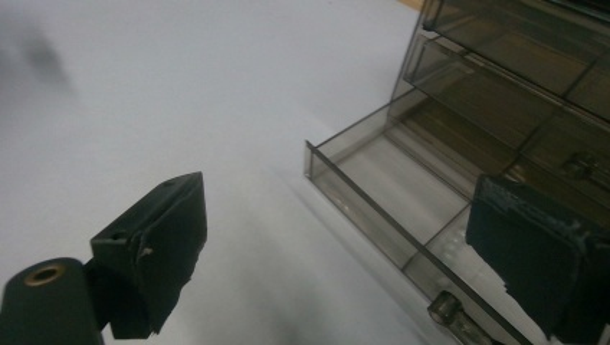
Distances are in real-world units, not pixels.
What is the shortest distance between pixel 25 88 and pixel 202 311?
0.225 metres

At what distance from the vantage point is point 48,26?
0.952 ft

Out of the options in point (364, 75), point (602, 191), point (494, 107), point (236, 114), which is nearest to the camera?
point (602, 191)

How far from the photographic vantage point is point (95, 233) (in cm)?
16.3

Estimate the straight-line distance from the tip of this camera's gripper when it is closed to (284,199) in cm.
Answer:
7.4

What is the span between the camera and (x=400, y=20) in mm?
336

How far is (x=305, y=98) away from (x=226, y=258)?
0.138m

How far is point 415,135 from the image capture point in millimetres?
219

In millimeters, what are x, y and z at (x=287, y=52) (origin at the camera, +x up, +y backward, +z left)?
(109, -283, 16)

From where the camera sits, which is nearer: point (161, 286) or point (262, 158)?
point (161, 286)

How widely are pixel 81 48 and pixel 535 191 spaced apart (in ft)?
1.107

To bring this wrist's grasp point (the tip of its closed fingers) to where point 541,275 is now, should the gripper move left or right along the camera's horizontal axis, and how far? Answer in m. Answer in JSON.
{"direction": "right", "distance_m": 0.043}

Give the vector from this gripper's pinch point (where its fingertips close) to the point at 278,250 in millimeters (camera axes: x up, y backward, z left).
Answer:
(-34, -50, 22)

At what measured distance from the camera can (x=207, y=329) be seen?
137mm

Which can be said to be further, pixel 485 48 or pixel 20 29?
pixel 20 29

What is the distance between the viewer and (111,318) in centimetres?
6.3

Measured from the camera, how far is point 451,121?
0.231 meters

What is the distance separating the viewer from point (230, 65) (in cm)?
26.5

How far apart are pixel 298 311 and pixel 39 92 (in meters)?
0.246

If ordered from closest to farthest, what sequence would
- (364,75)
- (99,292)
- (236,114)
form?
(99,292) < (236,114) < (364,75)

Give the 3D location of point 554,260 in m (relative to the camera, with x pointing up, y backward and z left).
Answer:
(-0.018, -0.064, -0.052)

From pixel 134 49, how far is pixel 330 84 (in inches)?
6.88

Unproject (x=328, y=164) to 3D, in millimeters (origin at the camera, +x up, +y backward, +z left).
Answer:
(4, -163, -13)

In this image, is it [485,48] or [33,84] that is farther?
[33,84]

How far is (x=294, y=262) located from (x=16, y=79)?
0.847 ft

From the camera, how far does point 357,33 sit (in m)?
0.311

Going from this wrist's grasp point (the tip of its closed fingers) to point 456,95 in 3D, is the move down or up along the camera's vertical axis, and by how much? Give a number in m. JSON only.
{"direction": "up", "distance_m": 0.050}
